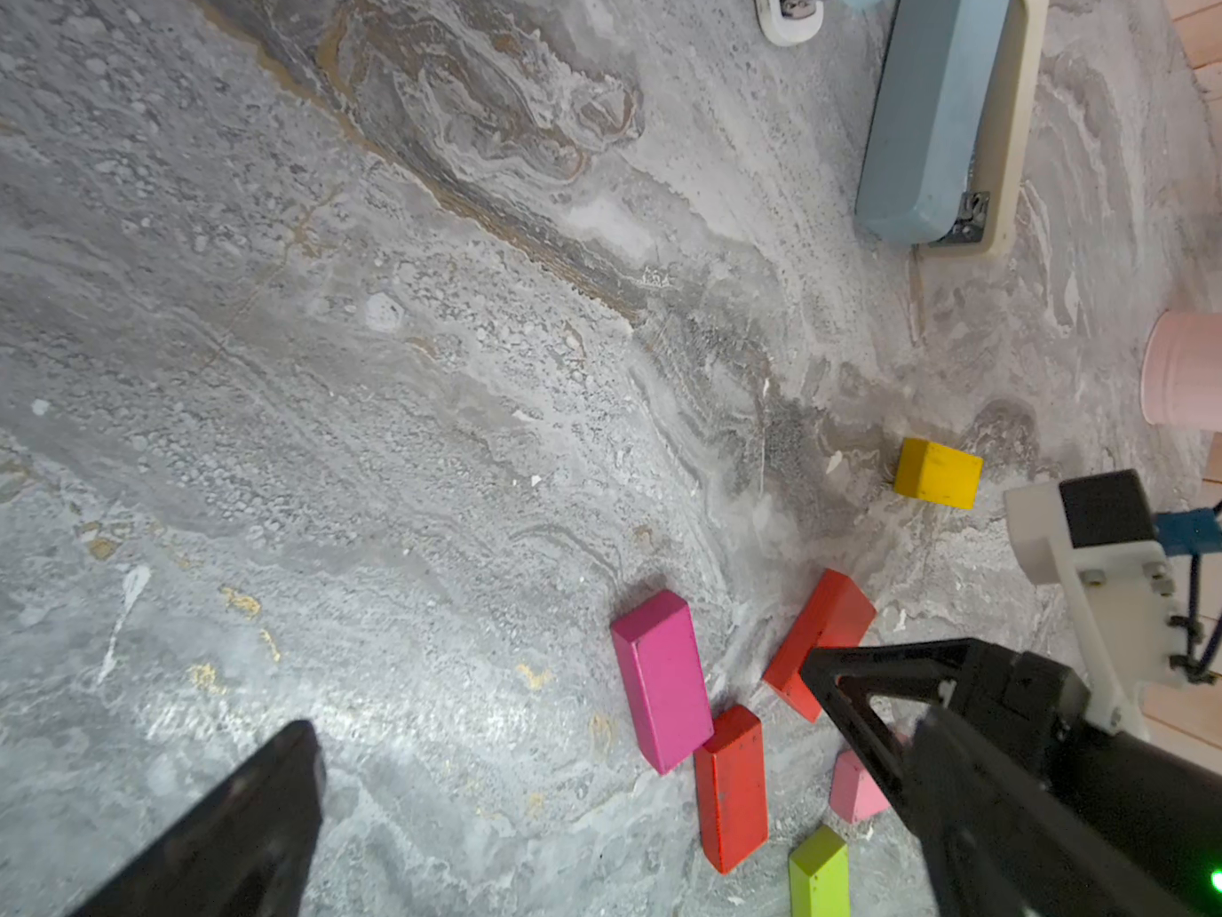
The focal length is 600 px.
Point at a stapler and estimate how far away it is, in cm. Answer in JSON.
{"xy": [948, 129], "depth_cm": 24.2}
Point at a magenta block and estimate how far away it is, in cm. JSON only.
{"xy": [653, 633], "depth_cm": 21.9}
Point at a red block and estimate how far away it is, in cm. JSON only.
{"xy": [730, 758], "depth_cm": 24.9}
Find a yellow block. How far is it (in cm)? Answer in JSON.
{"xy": [937, 477], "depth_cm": 30.5}
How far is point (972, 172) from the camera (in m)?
0.263
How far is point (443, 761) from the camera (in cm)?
19.5
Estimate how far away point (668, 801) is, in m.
0.253
